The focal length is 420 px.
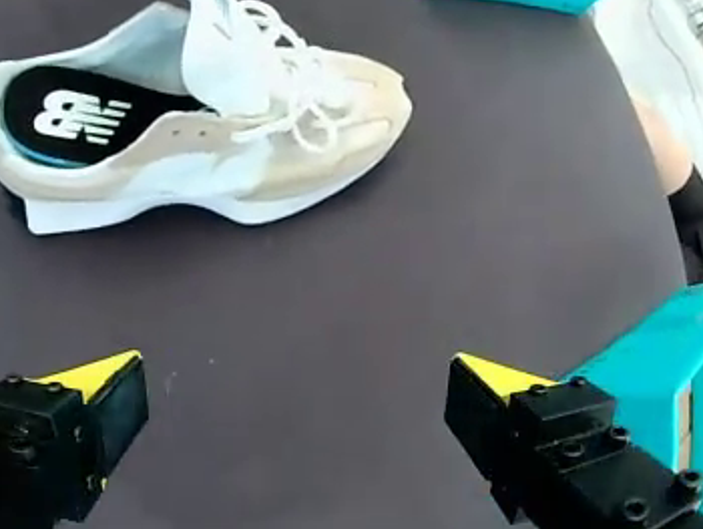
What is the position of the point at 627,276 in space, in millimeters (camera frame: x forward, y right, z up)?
(416, 321, -25)

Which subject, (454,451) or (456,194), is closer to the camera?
(454,451)

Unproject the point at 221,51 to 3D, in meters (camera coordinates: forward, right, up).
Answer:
(0.140, -0.048, 0.080)

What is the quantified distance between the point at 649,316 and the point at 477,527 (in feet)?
1.016

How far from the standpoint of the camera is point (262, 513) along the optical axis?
261 millimetres

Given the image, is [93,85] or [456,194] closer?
[93,85]

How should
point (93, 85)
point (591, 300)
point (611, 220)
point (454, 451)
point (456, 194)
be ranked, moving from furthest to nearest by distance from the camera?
point (611, 220)
point (591, 300)
point (456, 194)
point (454, 451)
point (93, 85)

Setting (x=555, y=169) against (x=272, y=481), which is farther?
(x=555, y=169)

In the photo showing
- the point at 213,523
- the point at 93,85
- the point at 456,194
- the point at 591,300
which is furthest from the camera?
the point at 591,300

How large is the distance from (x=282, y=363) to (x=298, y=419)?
0.138 ft

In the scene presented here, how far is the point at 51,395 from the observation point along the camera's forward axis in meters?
0.062

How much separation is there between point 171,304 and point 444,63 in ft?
1.055

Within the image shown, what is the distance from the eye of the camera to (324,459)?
281mm

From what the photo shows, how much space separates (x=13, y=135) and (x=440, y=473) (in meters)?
0.366

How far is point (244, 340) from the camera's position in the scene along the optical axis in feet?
0.901

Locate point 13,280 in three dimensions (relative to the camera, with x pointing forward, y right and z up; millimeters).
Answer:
(223, -230, -20)

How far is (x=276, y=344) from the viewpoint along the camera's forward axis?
11.08 inches

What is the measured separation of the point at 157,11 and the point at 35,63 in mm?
75

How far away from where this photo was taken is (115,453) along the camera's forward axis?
8.1 cm

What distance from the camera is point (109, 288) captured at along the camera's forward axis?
0.814ft

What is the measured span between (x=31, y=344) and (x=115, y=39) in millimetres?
207

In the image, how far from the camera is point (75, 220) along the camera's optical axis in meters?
0.227

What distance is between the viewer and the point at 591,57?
466 millimetres
